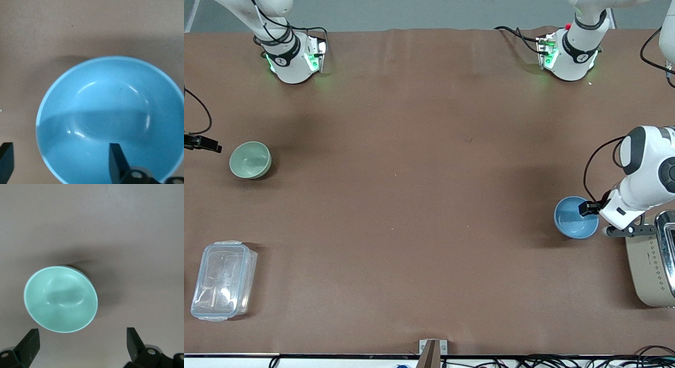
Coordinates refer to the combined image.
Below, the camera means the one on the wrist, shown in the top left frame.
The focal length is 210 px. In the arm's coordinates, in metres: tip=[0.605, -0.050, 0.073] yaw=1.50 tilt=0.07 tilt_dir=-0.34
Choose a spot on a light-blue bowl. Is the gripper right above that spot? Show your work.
Light-blue bowl: pixel (116, 120)
Going straight down, the gripper lands at: (64, 132)
Offset right in the image ≈ 0.054 m
Offset up in the image ≈ 0.008 m
Image right, in the arm's axes = (cos(yaw), sin(yaw)) = (cos(1.50), sin(1.50)) = (0.071, 0.997)
Image up, in the arm's axes = (-sin(yaw), cos(yaw)) = (-0.997, 0.071)
Move = offset right * image right + offset up * image up = 0.054 * (0.071, 0.997) + 0.008 * (-0.997, 0.071) = (-0.004, 0.054) m
Target = tip + move = (0.605, -0.050) + (-0.004, 0.054) = (0.601, 0.004) m
Length of the move = sqrt((-0.004)^2 + 0.054^2) = 0.054 m
Lined up (within 0.02 m)? 0.054 >= 0.02, so no
